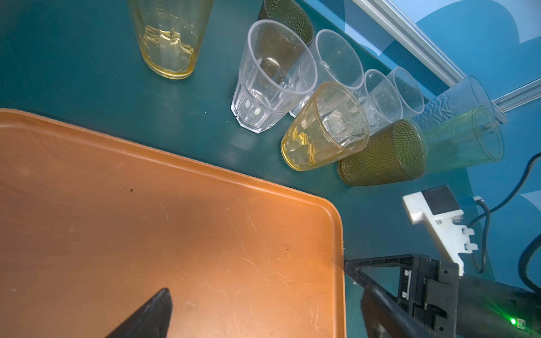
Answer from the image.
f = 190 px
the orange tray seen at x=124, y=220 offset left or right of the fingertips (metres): left by 0.13
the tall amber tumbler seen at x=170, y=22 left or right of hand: left
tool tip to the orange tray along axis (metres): 0.08
